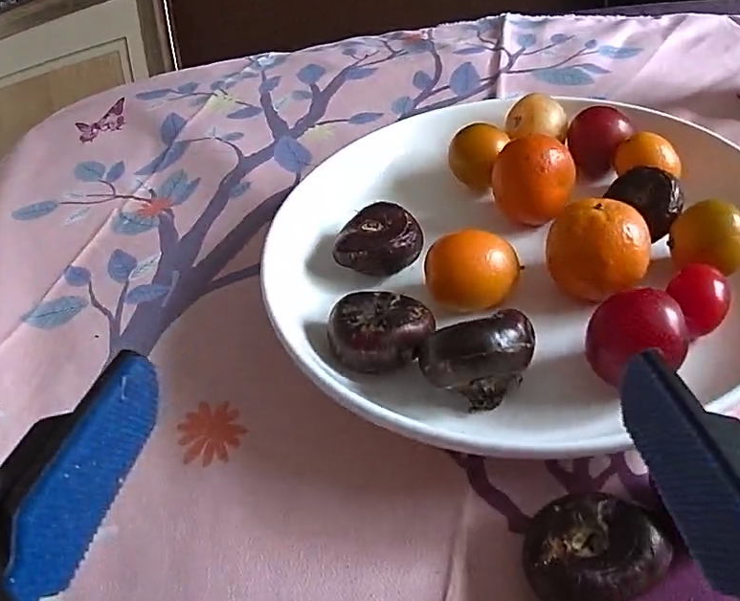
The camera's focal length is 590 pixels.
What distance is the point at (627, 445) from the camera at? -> about 16.0 cm
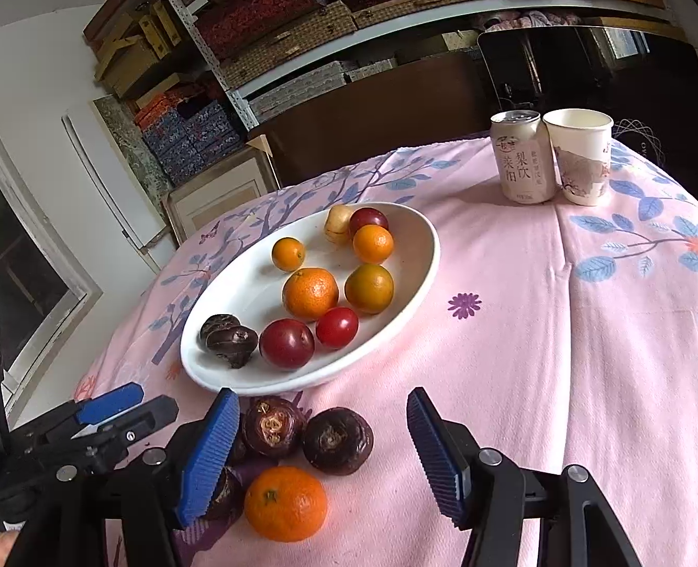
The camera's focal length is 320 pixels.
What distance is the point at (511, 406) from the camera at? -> about 15.3 cm
